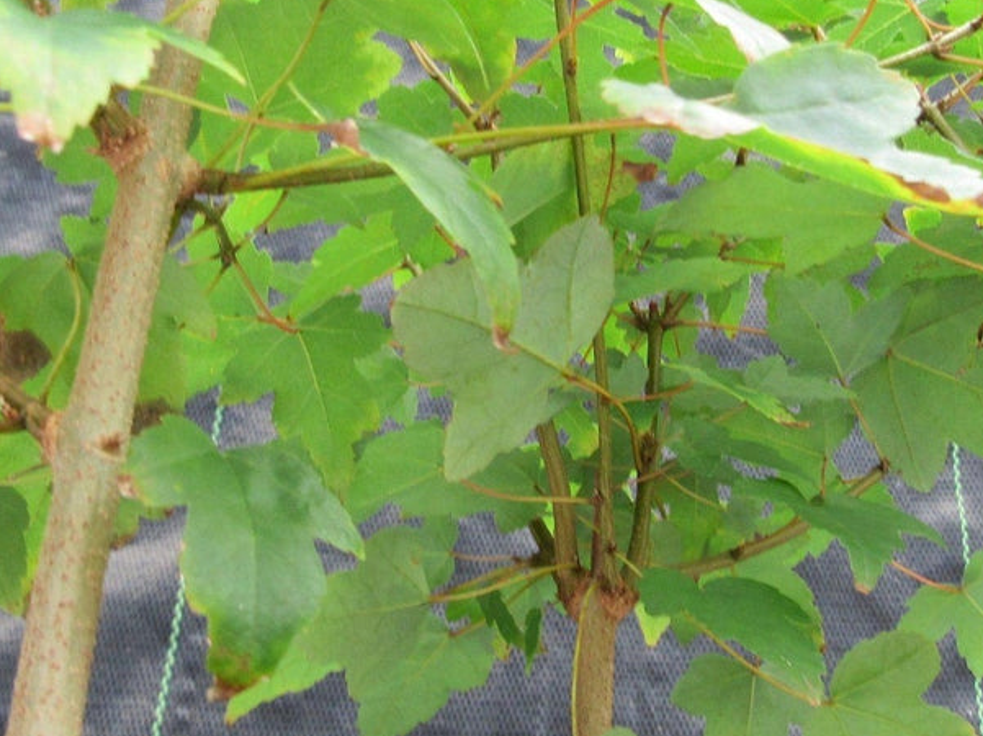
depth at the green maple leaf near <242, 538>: 47.3 centimetres
